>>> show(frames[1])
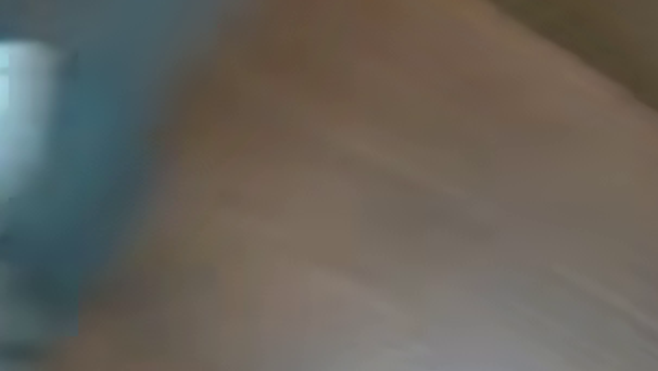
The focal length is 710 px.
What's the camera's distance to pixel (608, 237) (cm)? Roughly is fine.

52

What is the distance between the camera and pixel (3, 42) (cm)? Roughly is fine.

46

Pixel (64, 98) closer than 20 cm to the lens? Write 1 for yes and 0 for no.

0

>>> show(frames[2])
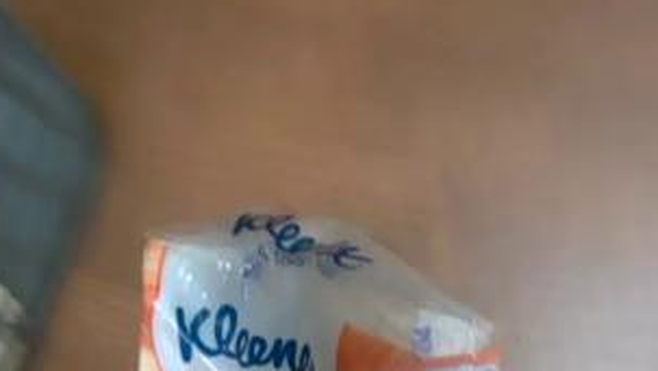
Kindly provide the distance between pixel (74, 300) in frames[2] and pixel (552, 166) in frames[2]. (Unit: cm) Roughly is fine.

29

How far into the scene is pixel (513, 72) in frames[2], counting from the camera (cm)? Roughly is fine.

41

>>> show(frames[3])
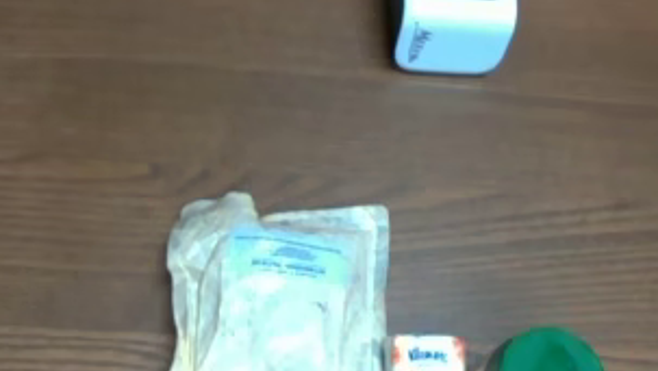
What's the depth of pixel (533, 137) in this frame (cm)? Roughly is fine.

56

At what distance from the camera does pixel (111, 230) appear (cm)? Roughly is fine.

47

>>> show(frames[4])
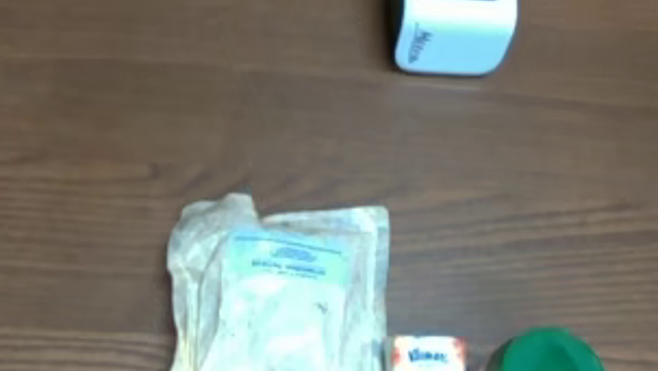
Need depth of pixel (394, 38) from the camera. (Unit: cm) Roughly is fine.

59

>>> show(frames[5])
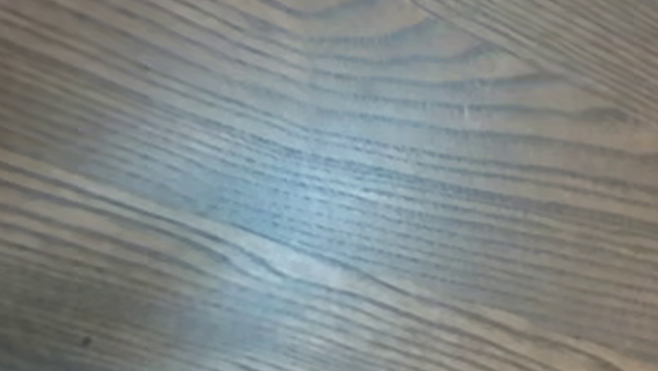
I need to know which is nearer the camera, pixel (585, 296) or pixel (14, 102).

pixel (14, 102)

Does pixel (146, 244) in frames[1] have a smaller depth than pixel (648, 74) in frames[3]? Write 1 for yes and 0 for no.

1

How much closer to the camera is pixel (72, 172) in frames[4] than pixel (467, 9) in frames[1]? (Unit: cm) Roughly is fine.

8

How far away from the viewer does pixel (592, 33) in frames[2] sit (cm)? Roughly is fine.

41

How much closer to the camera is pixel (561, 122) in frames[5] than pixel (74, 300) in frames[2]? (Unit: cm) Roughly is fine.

7

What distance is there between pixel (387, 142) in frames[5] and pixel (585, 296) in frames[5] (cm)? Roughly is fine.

13

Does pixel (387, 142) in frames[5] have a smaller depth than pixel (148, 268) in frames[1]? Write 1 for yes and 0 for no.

1

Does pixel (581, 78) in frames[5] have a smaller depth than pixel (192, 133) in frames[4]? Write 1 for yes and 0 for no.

1

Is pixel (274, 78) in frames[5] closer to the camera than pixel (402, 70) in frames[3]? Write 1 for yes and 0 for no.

1

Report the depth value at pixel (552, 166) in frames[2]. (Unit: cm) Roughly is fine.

40

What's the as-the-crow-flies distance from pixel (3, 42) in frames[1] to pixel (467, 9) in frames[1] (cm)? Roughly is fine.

34

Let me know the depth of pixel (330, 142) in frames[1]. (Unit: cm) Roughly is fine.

51

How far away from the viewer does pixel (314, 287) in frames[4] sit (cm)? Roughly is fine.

44

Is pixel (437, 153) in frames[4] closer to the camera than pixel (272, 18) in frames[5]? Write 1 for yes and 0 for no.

0

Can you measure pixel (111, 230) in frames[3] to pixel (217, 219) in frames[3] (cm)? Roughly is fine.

8

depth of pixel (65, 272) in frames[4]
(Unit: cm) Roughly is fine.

46

